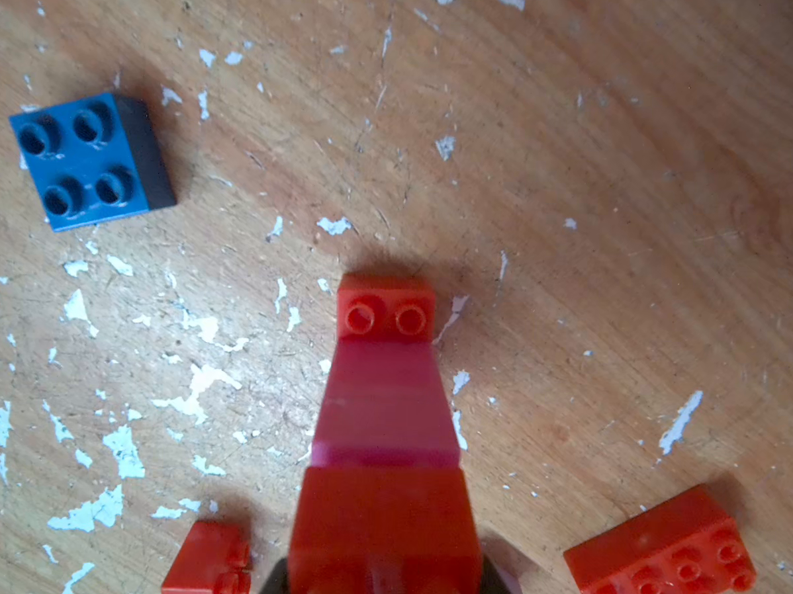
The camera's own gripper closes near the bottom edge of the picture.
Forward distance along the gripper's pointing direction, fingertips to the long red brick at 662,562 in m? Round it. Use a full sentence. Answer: Moving straight along its axis, the tool tip reaches the level of the long red brick at 662,562 after 0.06 metres.
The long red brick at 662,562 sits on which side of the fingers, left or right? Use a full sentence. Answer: To grasp the long red brick at 662,562, the jaws have to slide right.
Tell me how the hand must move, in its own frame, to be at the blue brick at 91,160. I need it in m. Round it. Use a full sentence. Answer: You'd move 0.09 metres to the left, 0.07 metres up and 0.07 metres forward.
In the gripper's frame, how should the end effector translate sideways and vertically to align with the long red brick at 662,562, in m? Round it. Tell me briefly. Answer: It's 0.11 metres to the right and 0.07 metres down.
